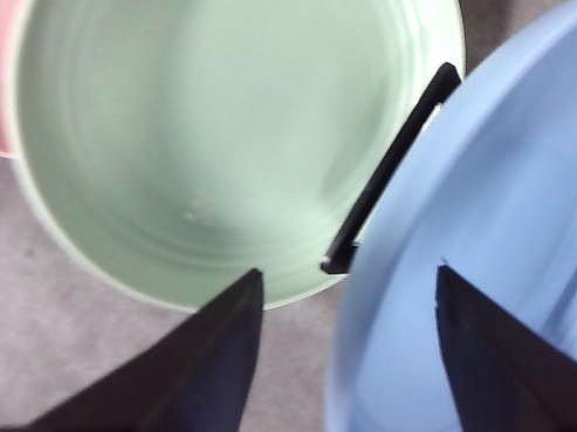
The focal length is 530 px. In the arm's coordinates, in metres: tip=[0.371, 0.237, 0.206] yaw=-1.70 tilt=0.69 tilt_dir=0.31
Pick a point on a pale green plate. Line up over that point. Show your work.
Pale green plate: at (228, 43)
Spot straight below the gripper: (350, 285)
Gap right in the picture ≈ -0.077 m
Gap up in the picture ≈ 0.101 m
Picture right, in the arm's axes = (cos(yaw), sin(yaw)) = (cos(-1.70), sin(-1.70)) = (-0.129, -0.992)
Picture up, in the arm's axes = (-sin(yaw), cos(yaw)) = (0.992, -0.129)
Move = gap right × picture right + gap up × picture up = -0.077 × (-0.129, -0.992) + 0.101 × (0.992, -0.129) = (0.110, 0.063) m
Target = tip + move = (0.371, 0.237) + (0.110, 0.063) = (0.481, 0.300) m
Length of the move = √(0.110² + 0.063²) = 0.127 m
Lined up before the move (within 0.02 m)? 0.127 ≥ 0.02, so no
